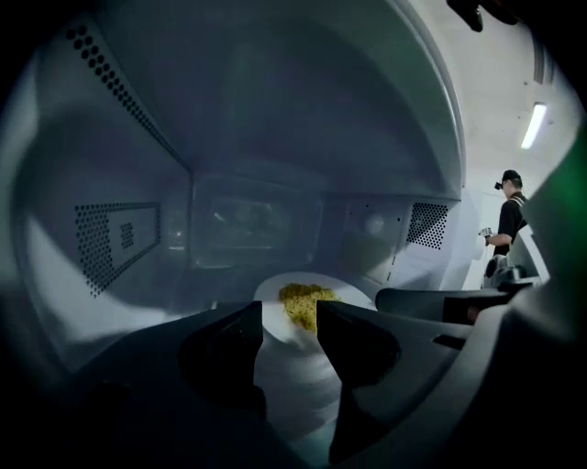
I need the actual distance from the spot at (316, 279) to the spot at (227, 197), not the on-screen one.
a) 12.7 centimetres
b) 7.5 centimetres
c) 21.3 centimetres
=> c)
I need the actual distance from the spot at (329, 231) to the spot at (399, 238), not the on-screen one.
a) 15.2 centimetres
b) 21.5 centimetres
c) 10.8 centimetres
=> a)
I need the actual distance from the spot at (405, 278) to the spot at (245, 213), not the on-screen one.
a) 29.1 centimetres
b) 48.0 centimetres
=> a)
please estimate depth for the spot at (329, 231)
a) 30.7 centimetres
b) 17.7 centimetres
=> a)
